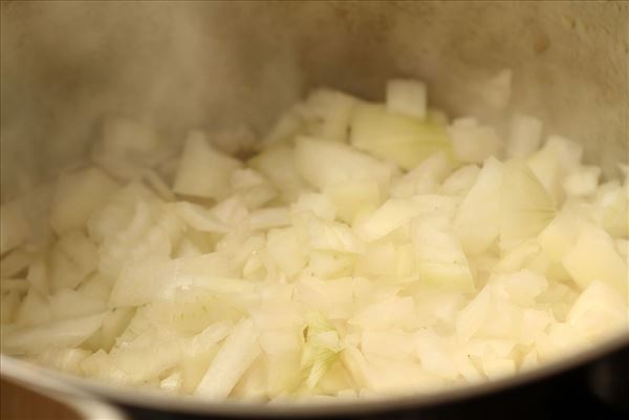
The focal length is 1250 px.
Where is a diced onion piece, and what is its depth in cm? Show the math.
Pixel: (396, 135)
Opposite edges: (351, 124), (451, 149)
Size in the image = sqrt((451 - 351)**2 + (149 - 124)**2) = 103 px
True size ~ 2.2 cm
Distance = focal length * true size / size in the image = 1250 * 2.2 / 103 = 26.7 cm
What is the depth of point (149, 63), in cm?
26.9
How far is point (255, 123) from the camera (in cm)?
28.2
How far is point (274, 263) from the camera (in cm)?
24.3
